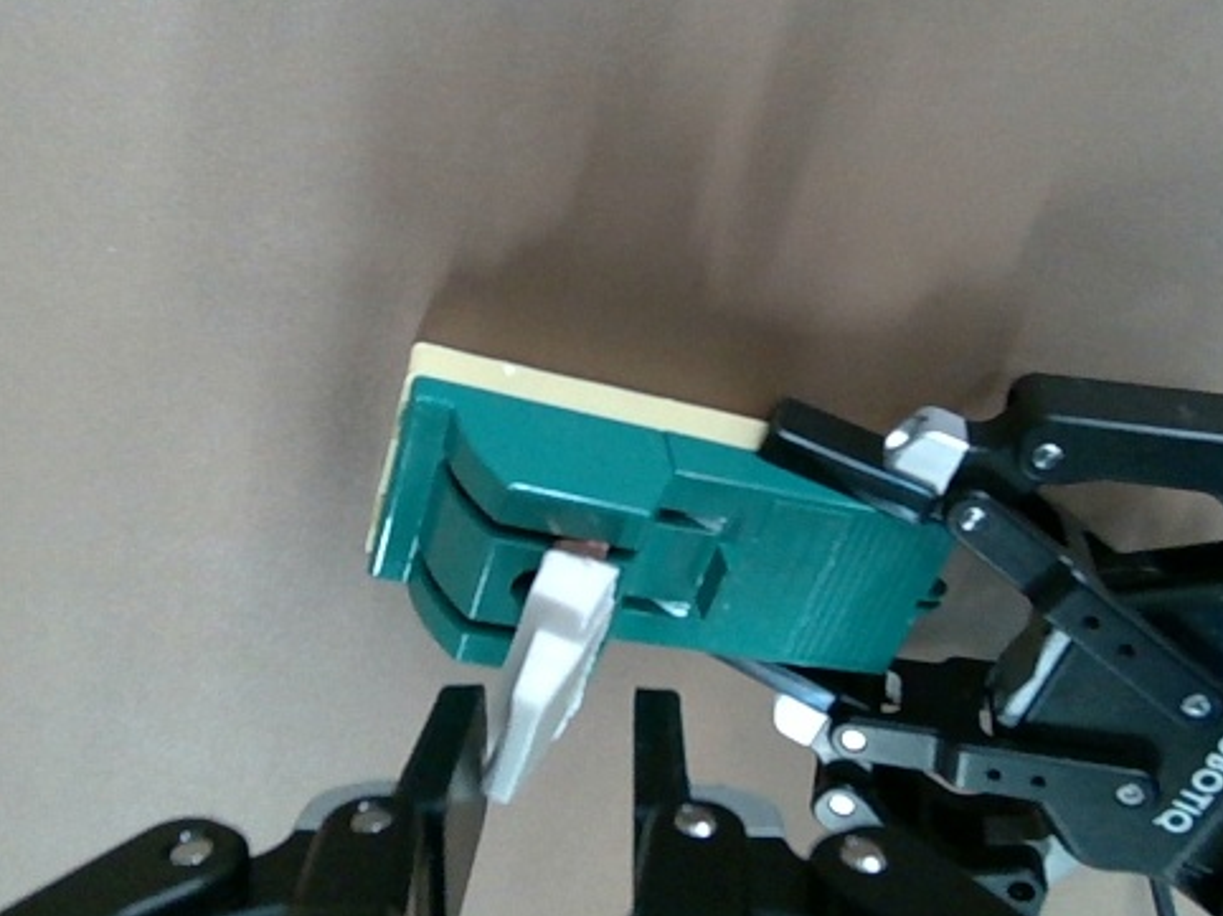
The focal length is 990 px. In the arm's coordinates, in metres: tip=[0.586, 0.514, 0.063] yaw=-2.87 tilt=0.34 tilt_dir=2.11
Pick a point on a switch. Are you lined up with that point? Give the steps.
Switch: at (650, 529)
Spot straight below the gripper: (565, 746)
Gap right in the image: about 0.019 m
Gap up in the image: about 0.020 m
Image right, in the arm's axes = (cos(yaw), sin(yaw)) = (cos(-2.87), sin(-2.87)) = (-0.963, -0.268)
Image up, in the arm's axes = (-sin(yaw), cos(yaw)) = (0.268, -0.963)
Move = gap right * image right + gap up * image up = 0.019 * (-0.963, -0.268) + 0.020 * (0.268, -0.963) = (-0.013, -0.024) m
New position = tip + move = (0.586, 0.514) + (-0.013, -0.024) = (0.573, 0.490) m
Length of the move = sqrt((-0.013)^2 + (-0.024)^2) = 0.027 m
Lined up (within 0.02 m)? 0.027 >= 0.02, so no
